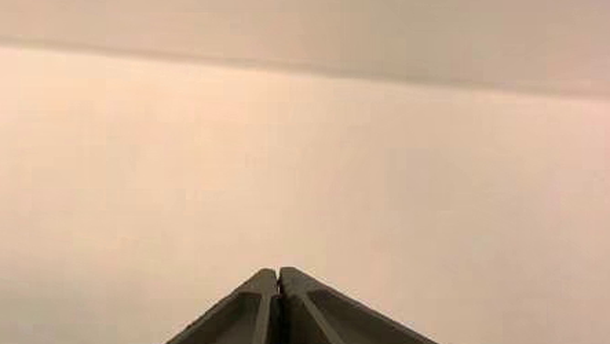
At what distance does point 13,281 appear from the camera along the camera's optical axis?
462mm

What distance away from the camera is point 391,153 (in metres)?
0.567

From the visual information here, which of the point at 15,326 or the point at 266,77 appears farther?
the point at 266,77

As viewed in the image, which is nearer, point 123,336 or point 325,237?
point 123,336

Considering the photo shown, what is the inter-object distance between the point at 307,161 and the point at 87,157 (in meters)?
0.213

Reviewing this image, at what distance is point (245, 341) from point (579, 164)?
1.771 feet

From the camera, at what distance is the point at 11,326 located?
17.22 inches

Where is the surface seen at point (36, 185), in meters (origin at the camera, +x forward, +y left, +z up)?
(0.527, 0.253, -0.012)

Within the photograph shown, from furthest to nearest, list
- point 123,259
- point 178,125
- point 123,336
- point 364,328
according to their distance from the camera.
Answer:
point 178,125, point 123,259, point 123,336, point 364,328

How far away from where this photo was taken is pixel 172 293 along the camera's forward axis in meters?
0.463

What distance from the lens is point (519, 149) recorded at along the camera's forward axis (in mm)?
576

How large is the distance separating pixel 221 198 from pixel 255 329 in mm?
429

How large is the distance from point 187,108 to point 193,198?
0.118 meters

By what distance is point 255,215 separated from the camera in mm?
513

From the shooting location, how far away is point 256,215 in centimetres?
51.4

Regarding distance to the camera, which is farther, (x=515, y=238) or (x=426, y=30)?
(x=426, y=30)

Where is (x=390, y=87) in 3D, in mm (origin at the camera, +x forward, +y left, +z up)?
(626, -86, 88)

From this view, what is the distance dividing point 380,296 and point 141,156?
259mm

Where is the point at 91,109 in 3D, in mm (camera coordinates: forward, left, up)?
(589, 222, 65)

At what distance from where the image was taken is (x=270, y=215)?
51.4 centimetres

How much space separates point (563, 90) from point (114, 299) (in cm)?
48.1

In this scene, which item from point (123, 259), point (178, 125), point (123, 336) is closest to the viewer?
point (123, 336)

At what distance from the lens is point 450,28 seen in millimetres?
582
